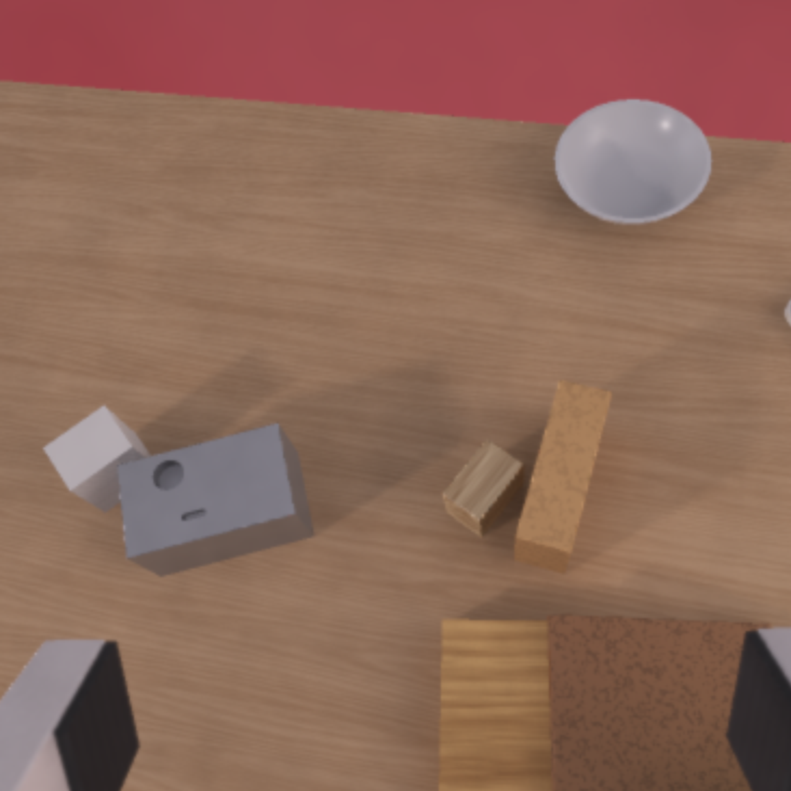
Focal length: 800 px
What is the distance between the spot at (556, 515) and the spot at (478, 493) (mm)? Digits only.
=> 45
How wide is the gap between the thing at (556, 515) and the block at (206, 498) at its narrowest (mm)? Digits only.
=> 114
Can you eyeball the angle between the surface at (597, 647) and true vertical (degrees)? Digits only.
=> 80
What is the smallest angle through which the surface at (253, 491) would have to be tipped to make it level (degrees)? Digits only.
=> 0
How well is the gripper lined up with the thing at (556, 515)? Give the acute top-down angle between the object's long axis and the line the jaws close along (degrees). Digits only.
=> 72
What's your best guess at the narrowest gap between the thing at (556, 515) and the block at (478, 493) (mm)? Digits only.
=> 7
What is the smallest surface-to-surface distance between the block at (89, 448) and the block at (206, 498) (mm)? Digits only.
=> 6
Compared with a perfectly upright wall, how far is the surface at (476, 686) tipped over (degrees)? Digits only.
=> 90
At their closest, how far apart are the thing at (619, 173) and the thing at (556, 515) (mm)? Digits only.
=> 124
